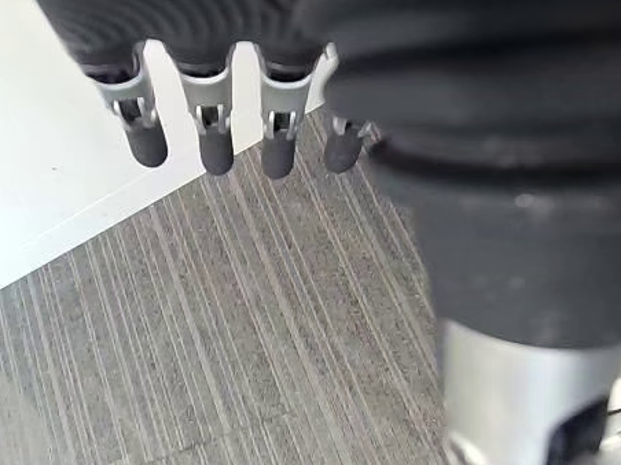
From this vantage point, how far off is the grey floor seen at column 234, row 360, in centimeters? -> 61.6 cm from the camera.
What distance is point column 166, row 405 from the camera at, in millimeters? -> Somewhere near 628 mm.
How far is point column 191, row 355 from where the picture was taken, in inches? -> Estimated at 24.9 in.
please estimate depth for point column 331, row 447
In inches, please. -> About 22.3 in from the camera.
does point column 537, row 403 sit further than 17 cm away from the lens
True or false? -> False.
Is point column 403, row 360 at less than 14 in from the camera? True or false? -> False.
